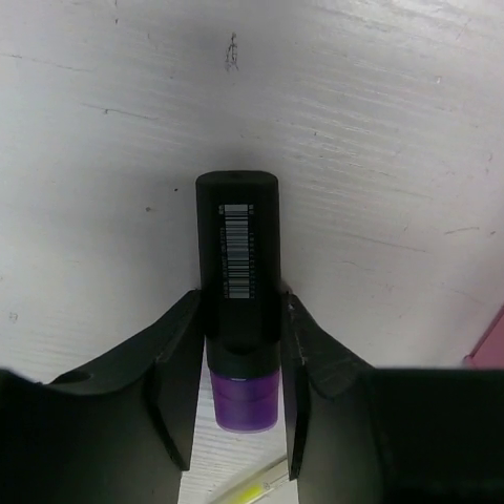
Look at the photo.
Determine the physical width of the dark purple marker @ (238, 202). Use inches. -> ~1.0 inches
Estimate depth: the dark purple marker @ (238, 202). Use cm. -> ~12.0 centimetres
